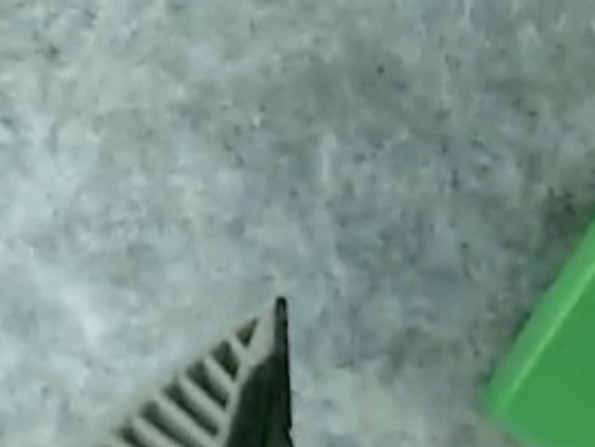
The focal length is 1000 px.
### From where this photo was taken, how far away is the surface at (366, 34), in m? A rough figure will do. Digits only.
0.12

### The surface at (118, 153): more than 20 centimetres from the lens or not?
No.

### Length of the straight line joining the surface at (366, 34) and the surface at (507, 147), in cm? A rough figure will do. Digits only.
2

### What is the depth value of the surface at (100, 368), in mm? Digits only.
127

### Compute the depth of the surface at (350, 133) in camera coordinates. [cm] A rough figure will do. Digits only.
12

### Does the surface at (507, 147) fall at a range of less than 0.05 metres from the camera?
No.

